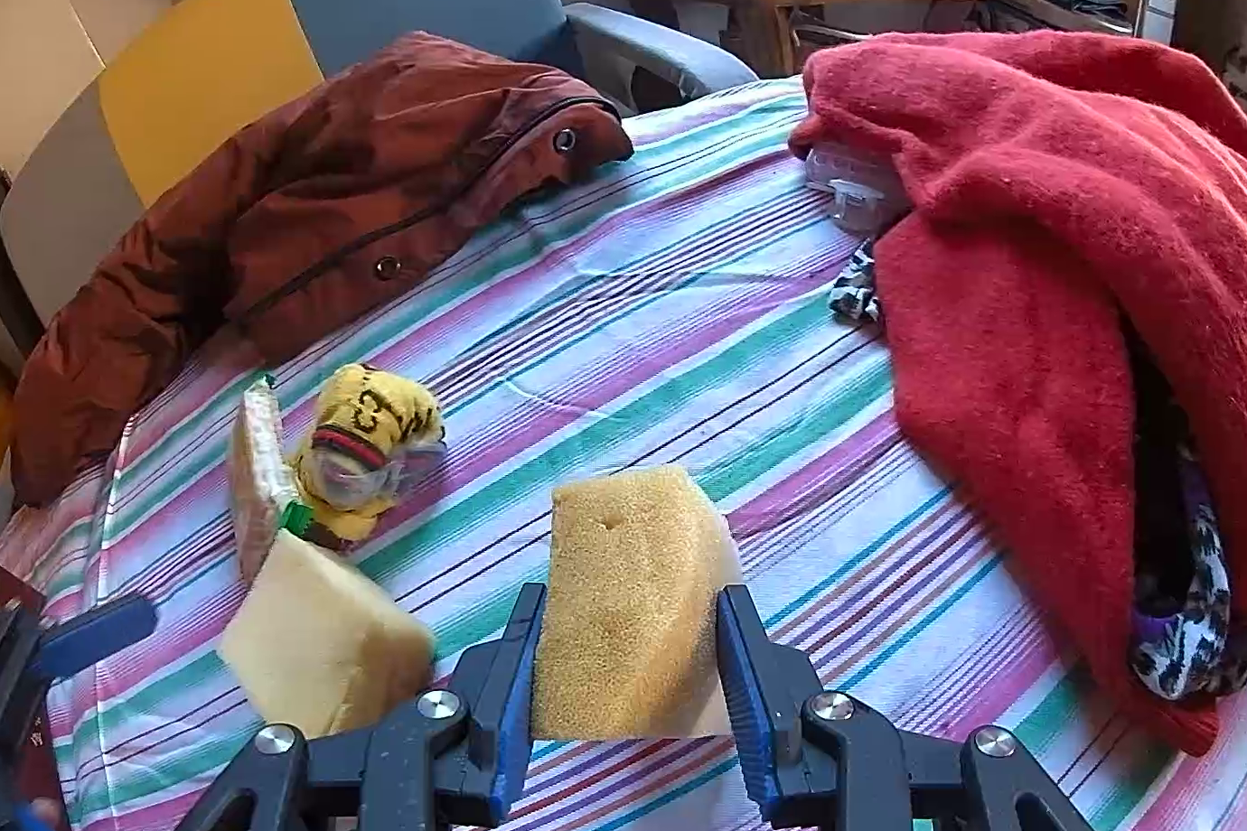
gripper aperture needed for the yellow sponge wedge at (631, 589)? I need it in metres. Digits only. 0.032
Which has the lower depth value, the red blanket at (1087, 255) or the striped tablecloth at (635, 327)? red blanket
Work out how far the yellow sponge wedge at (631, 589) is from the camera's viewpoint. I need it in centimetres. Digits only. 9.9
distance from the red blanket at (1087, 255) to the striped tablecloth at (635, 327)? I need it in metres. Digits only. 0.184
